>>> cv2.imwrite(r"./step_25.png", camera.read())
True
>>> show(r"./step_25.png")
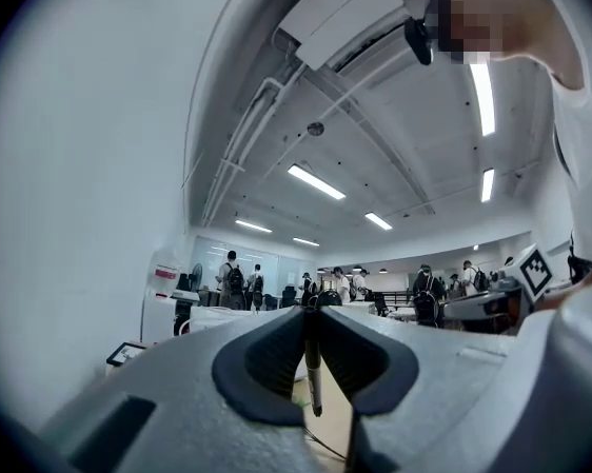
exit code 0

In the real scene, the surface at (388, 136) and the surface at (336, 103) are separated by 141 cm, point to point.
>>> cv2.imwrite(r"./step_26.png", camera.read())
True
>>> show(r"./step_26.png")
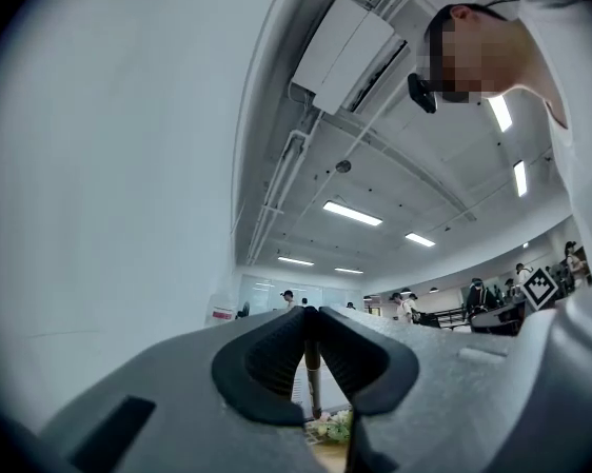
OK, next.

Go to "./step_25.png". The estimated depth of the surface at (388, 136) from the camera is 217 cm.
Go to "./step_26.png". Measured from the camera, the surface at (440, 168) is 217 cm away.
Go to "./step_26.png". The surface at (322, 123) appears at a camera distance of 207 cm.
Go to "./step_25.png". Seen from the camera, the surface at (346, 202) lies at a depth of 476 cm.
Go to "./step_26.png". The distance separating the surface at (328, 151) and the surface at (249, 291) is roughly 478 cm.
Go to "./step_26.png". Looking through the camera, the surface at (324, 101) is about 119 cm away.
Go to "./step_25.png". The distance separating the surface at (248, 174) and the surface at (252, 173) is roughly 14 cm.
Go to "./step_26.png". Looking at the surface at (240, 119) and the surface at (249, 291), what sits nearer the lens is the surface at (240, 119).
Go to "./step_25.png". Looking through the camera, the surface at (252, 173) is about 393 cm away.
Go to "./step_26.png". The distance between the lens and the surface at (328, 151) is 252 cm.
